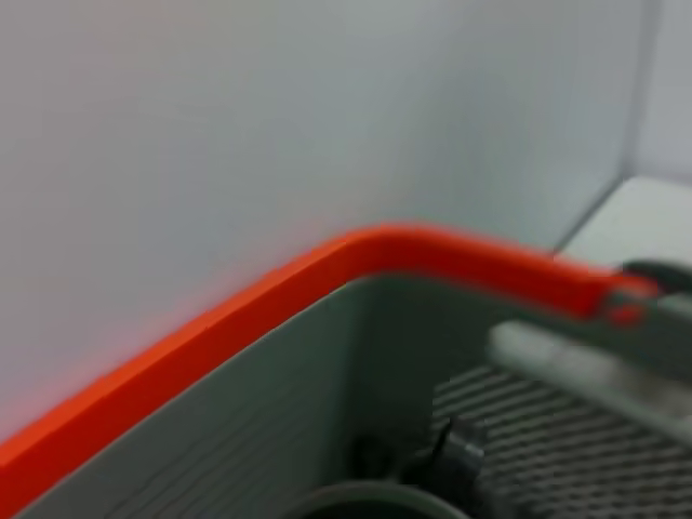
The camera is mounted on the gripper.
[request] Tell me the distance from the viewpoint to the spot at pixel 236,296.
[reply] 29.4cm
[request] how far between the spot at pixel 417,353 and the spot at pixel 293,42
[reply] 16.6cm
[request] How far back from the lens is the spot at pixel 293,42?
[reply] 29.7cm
